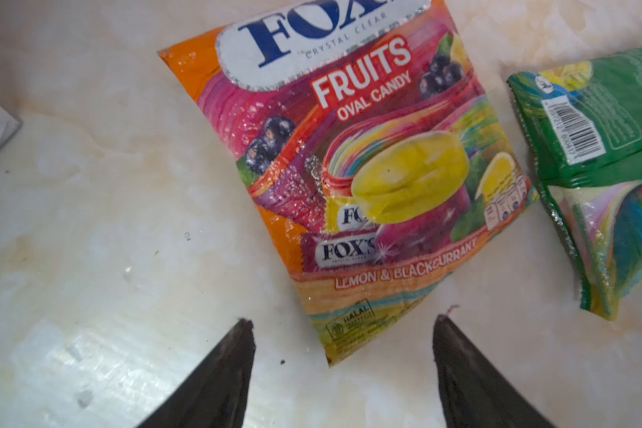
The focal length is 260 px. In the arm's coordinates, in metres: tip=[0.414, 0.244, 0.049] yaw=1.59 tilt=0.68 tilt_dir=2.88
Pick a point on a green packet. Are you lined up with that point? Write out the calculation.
Green packet: pixel (623, 118)
Spot straight below the gripper: (336, 321)
Error right in the image ≈ 0.160 m
Error up in the image ≈ 0.095 m
Image right, in the arm's axes = (cos(yaw), sin(yaw)) = (cos(1.59), sin(1.59)) = (-0.019, 1.000)
Image up, in the arm's axes = (-sin(yaw), cos(yaw)) = (-1.000, -0.019)
Move = error right · image right + error up · image up = 0.160 · (-0.019, 1.000) + 0.095 · (-1.000, -0.019) = (-0.098, 0.158) m
Target = tip + move = (0.414, 0.244) + (-0.098, 0.158) = (0.316, 0.402) m
Distance to move = √((-0.098)² + 0.158²) = 0.186 m
Lined up (within 0.02 m)? 0.186 ≥ 0.02, so no
